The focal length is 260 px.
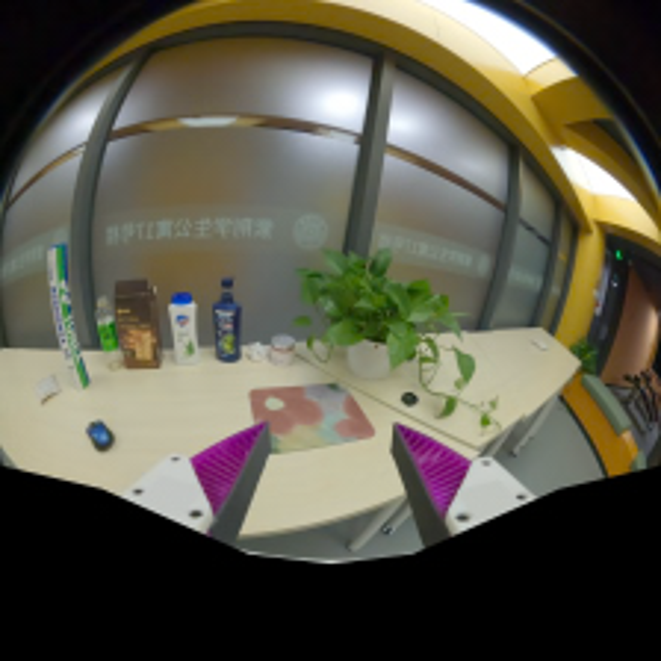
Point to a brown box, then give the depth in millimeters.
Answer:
[137, 323], 529 millimeters

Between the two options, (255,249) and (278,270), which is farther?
(278,270)

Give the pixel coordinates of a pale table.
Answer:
[296,473]

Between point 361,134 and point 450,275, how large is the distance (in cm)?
76.8

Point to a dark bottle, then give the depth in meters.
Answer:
[225,323], 0.651 meters

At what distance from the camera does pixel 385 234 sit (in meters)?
0.923

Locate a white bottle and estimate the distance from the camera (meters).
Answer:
(184,329), 0.608 meters

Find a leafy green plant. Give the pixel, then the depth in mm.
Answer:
(385, 308), 647 mm

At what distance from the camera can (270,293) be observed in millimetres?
865

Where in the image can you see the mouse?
(101, 438)

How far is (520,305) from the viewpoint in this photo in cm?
156.2

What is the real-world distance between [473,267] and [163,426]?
1.438 meters

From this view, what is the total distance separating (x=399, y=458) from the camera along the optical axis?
0.428 ft

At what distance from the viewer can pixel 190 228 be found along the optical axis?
671 millimetres

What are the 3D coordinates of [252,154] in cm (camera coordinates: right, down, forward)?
(-24.4, -54.2, 63.8)

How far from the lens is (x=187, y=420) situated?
0.475 metres

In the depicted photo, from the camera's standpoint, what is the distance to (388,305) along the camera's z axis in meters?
0.656

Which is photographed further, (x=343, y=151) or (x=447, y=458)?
(x=343, y=151)

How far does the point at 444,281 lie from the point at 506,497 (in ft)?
3.984

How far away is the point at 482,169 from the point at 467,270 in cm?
55.3

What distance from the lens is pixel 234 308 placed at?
647 millimetres

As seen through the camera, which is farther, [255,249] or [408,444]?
[255,249]

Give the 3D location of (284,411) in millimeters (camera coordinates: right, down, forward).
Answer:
(-106, 188, 566)
